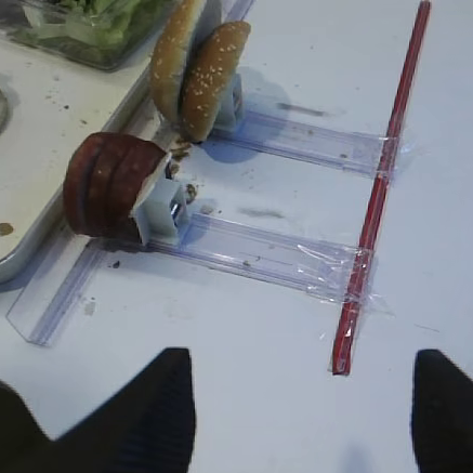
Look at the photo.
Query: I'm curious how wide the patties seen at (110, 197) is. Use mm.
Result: About 41 millimetres.
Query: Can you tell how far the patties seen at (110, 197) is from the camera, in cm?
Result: About 28.0 centimetres.
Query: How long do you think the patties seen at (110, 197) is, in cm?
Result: About 6.2 centimetres.
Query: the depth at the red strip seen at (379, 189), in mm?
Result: About 363 millimetres.
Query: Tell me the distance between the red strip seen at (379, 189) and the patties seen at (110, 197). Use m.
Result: About 0.175 metres.
